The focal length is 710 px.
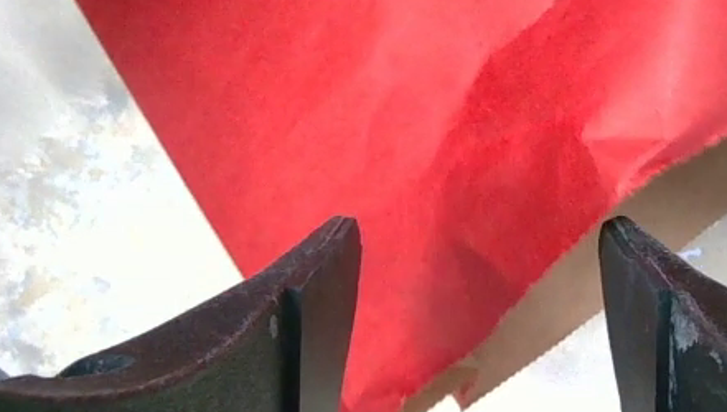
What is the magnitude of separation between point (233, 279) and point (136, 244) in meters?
0.060

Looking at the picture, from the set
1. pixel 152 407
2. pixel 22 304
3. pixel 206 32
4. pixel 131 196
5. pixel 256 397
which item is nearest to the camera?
pixel 152 407

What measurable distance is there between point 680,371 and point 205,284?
11.65 inches

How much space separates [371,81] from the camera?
212 millimetres

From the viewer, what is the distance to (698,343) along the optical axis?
7.9 centimetres

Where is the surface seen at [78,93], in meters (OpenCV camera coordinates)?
(-0.146, -0.059, 0.395)

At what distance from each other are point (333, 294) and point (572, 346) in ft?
0.575

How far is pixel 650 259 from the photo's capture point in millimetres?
109

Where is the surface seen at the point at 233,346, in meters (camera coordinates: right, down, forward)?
(-0.014, 0.016, 0.085)

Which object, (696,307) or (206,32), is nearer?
(696,307)

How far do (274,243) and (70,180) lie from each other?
216mm

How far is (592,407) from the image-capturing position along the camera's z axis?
0.270m

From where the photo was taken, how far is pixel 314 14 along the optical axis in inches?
8.63

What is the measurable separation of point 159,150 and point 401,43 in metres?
0.198

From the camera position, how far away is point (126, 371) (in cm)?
7.6

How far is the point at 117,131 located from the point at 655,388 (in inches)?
13.13

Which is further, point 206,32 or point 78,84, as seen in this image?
point 78,84

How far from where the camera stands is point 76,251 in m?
0.398

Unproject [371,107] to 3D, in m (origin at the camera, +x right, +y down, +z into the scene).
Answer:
(0.003, -0.029, 0.211)

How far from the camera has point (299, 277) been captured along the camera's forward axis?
110mm

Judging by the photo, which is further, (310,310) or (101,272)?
(101,272)

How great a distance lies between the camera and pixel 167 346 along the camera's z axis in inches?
3.42

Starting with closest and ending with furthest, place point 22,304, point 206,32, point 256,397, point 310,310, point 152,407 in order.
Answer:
point 152,407 < point 256,397 < point 310,310 < point 206,32 < point 22,304
